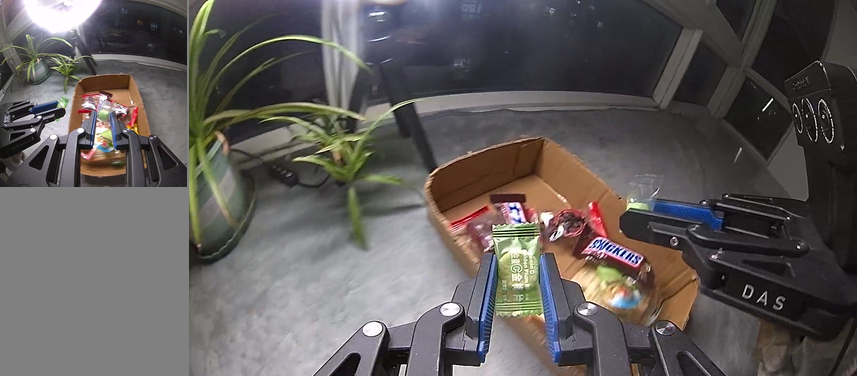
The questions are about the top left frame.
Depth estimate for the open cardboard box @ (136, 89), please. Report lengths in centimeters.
roughly 22.2 centimeters
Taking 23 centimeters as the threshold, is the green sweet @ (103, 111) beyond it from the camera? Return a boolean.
false
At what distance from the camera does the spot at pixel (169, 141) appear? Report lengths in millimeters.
roughly 157 millimeters
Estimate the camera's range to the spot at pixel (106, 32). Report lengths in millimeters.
roughly 342 millimeters
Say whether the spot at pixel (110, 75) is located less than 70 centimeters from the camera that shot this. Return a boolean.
true
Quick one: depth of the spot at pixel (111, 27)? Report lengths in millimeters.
roughly 316 millimeters
